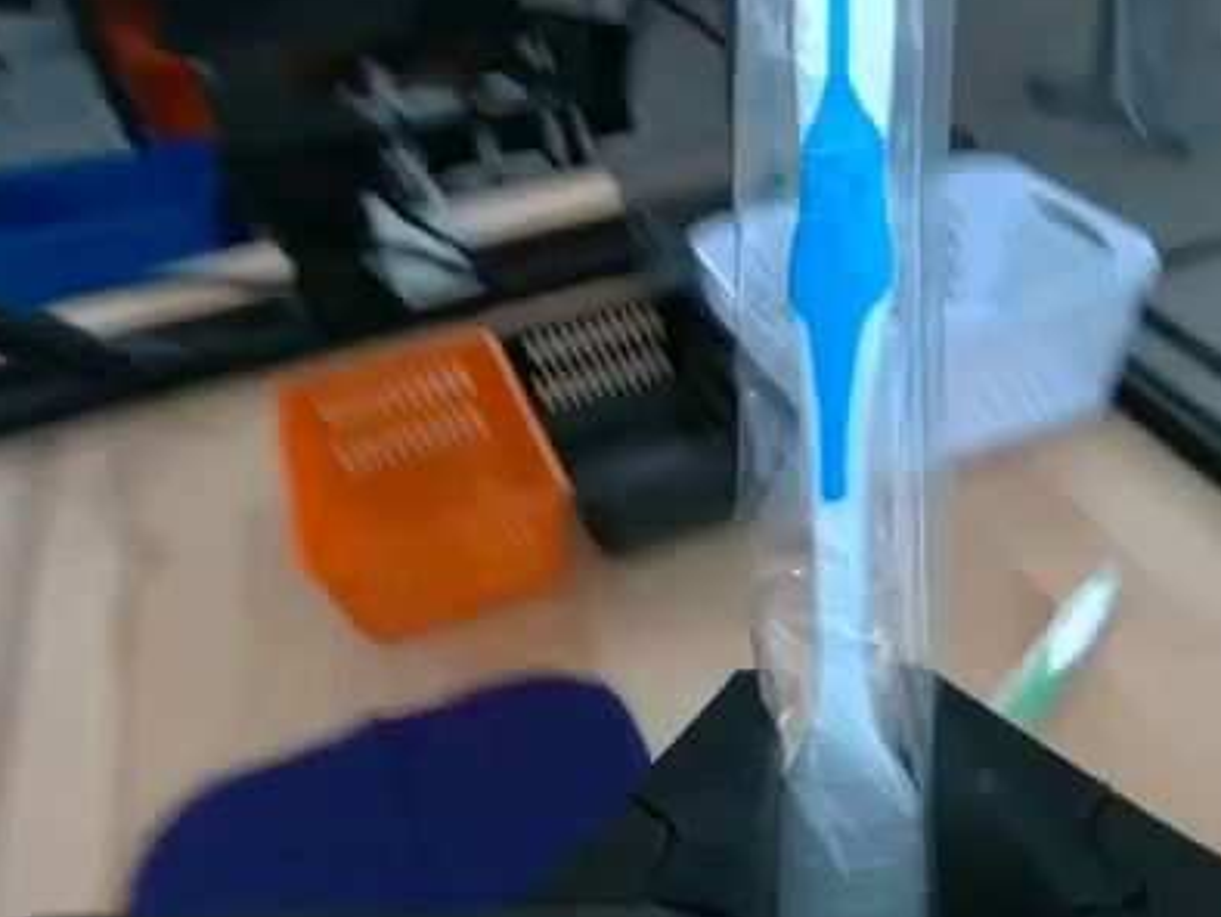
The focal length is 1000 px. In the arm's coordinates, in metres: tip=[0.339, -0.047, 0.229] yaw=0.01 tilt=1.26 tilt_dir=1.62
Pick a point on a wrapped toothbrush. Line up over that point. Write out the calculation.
Wrapped toothbrush: pixel (825, 379)
Spot straight below the gripper: (826, 708)
Error right in the picture ≈ 0.002 m
Error up in the picture ≈ 0.011 m
Picture right, in the arm's axes = (cos(yaw), sin(yaw)) = (cos(0.01), sin(0.01)) = (1.000, 0.010)
Picture up, in the arm's axes = (-sin(yaw), cos(yaw)) = (-0.010, 1.000)
Move = error right * picture right + error up * picture up = 0.002 * (1.000, 0.010) + 0.011 * (-0.010, 1.000) = (0.002, 0.011) m
Target = tip + move = (0.339, -0.047) + (0.002, 0.011) = (0.341, -0.036) m
Distance to move = sqrt(0.002^2 + 0.011^2) = 0.011 m
Lined up to begin with (within 0.02 m)? 0.011 < 0.02, so yes
